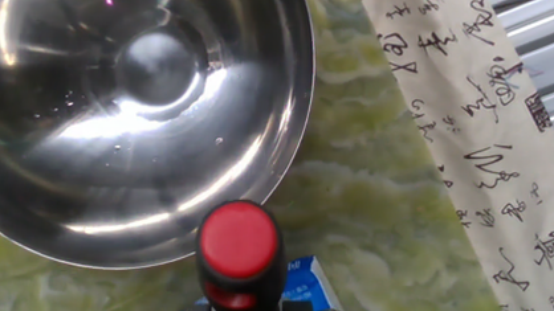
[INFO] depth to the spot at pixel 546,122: 51.2 centimetres
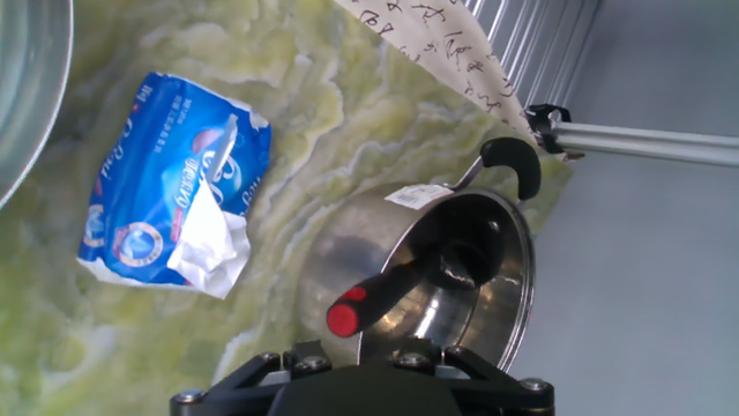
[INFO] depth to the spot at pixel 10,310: 34.5 centimetres
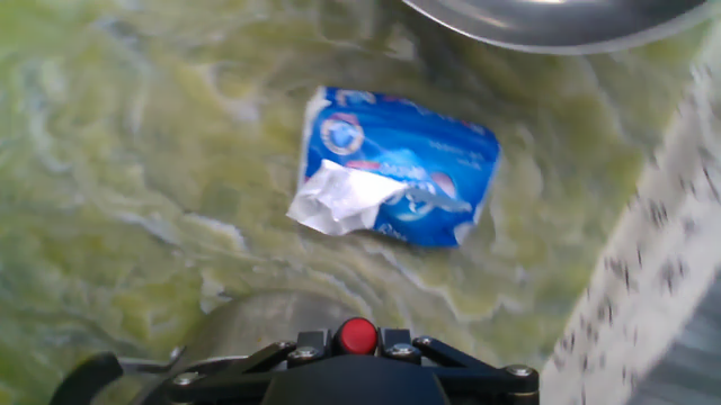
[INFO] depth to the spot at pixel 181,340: 48.1 centimetres
